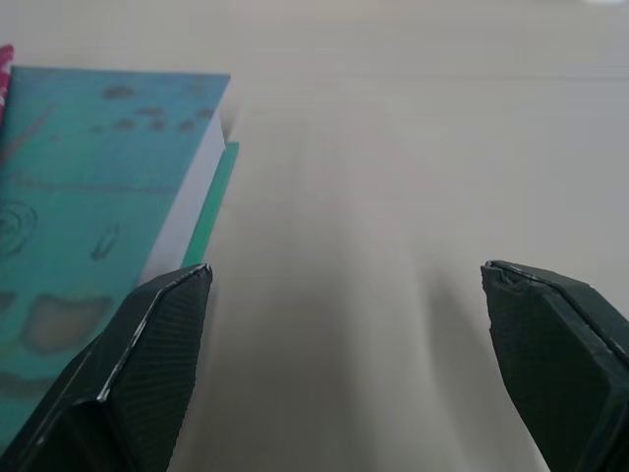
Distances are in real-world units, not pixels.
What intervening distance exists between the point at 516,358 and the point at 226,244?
9.5 cm

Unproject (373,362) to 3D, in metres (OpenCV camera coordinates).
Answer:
(0.018, 0.035, 0.107)

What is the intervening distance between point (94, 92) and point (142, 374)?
0.443 feet

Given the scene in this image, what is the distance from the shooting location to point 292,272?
0.129 m

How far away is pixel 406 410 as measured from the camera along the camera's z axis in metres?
0.097

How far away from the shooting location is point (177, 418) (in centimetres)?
7.3

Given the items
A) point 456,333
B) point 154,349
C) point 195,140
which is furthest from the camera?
point 195,140

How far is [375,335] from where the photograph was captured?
0.368 ft

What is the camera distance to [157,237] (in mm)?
107

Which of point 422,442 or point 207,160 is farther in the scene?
point 207,160

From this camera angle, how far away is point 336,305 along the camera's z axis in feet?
0.392

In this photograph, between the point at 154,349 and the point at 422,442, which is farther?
the point at 422,442

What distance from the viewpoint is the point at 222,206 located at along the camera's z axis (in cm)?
15.0

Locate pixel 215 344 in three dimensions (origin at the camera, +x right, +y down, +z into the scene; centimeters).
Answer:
(-2.6, 3.1, 10.8)

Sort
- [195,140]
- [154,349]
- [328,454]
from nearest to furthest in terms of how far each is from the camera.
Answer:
[154,349] < [328,454] < [195,140]

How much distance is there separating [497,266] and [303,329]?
0.182 feet

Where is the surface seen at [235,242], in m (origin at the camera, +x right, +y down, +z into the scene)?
(-0.026, 0.003, 0.138)

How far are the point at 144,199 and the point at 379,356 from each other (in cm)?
8.3

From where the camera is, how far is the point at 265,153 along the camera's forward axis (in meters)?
0.170

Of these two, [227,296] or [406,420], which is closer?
[406,420]

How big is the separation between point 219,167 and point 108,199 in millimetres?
53

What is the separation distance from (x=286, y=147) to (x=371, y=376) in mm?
107

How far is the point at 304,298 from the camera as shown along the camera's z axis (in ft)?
0.398
